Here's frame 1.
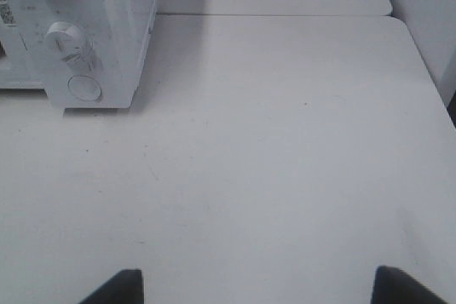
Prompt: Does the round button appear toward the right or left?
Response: Left

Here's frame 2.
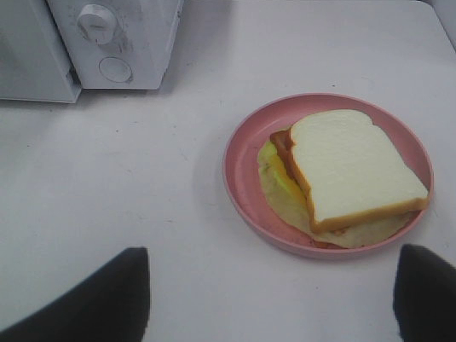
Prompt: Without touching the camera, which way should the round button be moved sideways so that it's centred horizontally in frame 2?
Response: Right

